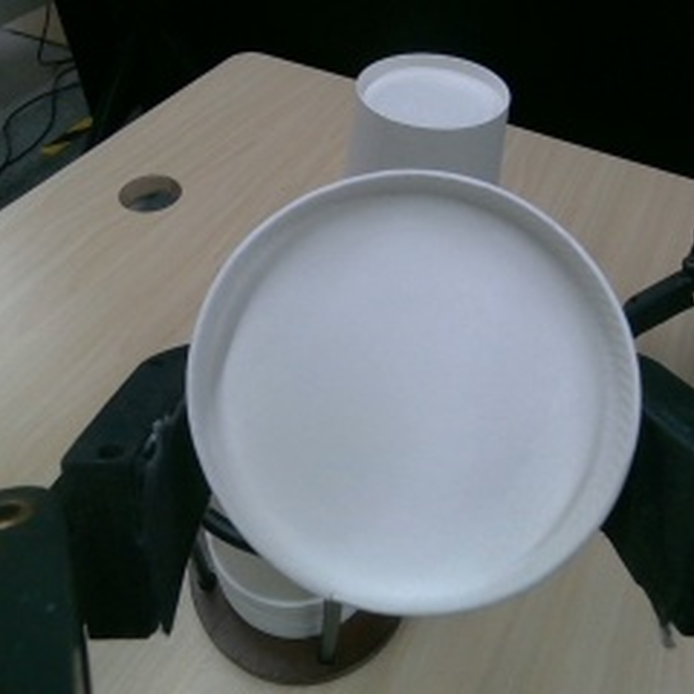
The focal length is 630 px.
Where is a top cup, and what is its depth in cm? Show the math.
Location: (432, 96)
Endpoints: (356, 113), (503, 122)
Size in pixels = √((503 − 356)² + (122 − 113)²) = 147 px
Actual size ≈ 4.9 cm
Depth = focal length × actual size / size in pixels = 630 × 4.9 / 147 = 21.0 cm
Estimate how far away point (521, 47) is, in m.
0.83
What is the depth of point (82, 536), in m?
0.07
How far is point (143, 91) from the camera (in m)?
1.34
